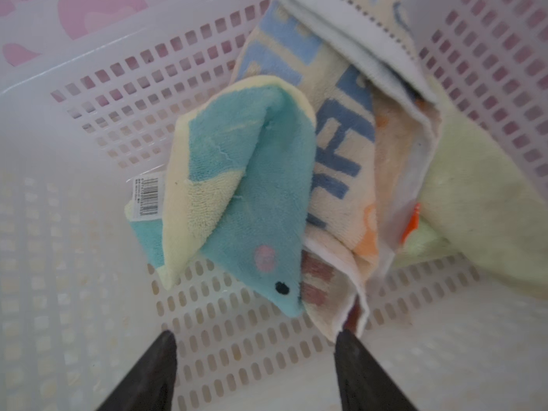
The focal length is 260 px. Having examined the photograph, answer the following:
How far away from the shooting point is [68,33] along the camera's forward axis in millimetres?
209

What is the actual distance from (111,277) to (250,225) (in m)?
0.112

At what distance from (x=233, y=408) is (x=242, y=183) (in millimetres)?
151

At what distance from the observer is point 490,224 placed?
0.560 ft

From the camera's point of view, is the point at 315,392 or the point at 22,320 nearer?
the point at 22,320

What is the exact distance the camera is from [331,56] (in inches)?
6.15

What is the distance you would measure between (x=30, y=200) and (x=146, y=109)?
9.4 centimetres

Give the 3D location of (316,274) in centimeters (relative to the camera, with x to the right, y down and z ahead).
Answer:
(2.3, 3.6, 15.0)

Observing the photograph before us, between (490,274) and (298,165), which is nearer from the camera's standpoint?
(298,165)

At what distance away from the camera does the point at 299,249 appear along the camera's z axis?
0.474 ft

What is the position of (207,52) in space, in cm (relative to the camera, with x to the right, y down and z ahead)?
(-4.8, -10.2, 17.8)

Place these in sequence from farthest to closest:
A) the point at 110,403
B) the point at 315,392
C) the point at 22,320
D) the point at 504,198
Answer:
1. the point at 315,392
2. the point at 504,198
3. the point at 22,320
4. the point at 110,403

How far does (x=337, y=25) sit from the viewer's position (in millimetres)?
142

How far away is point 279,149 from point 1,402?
0.556 ft

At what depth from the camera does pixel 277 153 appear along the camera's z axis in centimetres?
15.3

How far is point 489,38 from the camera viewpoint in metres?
0.183

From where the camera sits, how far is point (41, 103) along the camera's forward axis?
155 millimetres

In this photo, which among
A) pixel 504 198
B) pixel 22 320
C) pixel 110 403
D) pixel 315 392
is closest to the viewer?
pixel 110 403

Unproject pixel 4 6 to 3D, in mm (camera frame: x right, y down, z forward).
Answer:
(-204, -141, 177)

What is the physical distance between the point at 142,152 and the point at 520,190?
26.8 centimetres

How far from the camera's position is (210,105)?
159 millimetres

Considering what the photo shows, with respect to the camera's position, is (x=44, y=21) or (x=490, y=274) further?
(x=44, y=21)

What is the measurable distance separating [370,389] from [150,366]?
6.0 cm
